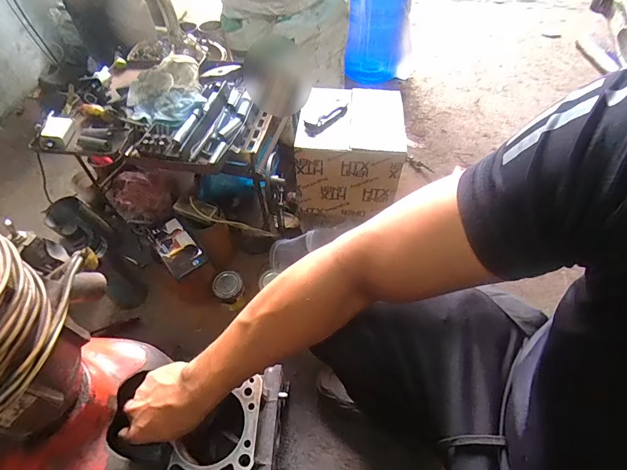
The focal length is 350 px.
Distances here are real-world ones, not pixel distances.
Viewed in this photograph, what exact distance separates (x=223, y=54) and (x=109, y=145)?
571 mm

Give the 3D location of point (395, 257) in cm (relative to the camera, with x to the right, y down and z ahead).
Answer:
(7.0, 1.9, 29.7)

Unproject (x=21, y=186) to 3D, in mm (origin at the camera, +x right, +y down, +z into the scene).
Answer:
(-964, -162, 1153)

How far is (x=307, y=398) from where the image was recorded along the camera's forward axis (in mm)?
747

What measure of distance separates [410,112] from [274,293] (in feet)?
3.863

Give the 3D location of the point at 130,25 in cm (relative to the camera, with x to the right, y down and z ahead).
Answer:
(-44.9, -51.5, 85.7)

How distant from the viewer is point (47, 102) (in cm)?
148.9

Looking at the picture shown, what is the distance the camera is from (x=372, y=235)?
0.309 meters

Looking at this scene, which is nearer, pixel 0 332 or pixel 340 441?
pixel 0 332

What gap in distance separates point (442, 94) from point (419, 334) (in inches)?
48.12

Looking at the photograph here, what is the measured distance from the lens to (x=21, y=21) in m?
1.301

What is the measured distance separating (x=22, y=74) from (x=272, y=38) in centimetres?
123.2

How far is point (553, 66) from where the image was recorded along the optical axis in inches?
57.00

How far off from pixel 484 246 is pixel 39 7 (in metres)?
2.053

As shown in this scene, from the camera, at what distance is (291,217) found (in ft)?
3.348

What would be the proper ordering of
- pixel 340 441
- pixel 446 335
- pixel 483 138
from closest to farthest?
pixel 446 335 < pixel 340 441 < pixel 483 138

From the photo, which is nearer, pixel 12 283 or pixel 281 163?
pixel 12 283

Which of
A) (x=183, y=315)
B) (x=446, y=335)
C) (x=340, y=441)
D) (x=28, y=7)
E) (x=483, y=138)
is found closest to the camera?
(x=446, y=335)

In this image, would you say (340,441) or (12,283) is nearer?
(12,283)

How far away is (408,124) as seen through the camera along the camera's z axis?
1.278 metres

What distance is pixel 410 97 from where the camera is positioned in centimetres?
138.7

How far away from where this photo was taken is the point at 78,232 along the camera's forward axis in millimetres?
684

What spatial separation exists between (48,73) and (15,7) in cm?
23.9
